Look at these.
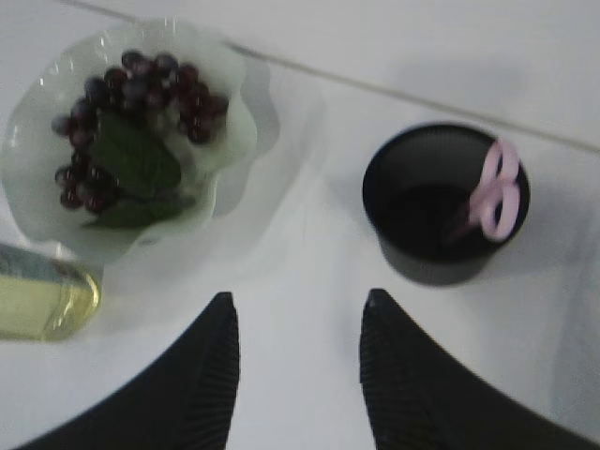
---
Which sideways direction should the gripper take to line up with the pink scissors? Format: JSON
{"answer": "right"}
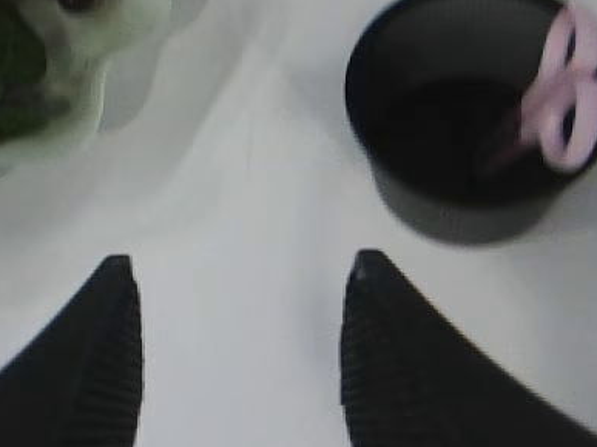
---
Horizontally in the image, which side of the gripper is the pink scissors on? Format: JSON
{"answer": "right"}
